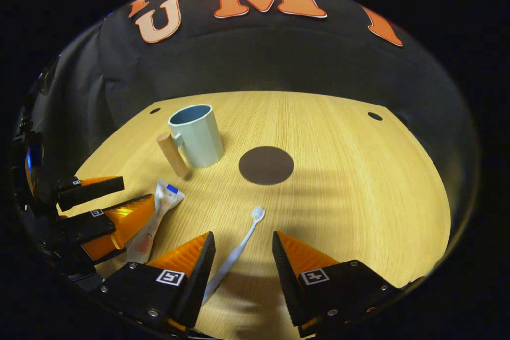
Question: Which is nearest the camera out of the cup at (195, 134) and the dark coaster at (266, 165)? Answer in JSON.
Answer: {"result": "cup"}

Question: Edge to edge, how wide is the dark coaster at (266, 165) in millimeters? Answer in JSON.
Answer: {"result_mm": 85}

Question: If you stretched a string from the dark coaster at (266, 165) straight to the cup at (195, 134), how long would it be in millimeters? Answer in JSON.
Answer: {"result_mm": 115}

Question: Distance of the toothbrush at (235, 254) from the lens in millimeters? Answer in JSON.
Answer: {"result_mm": 144}

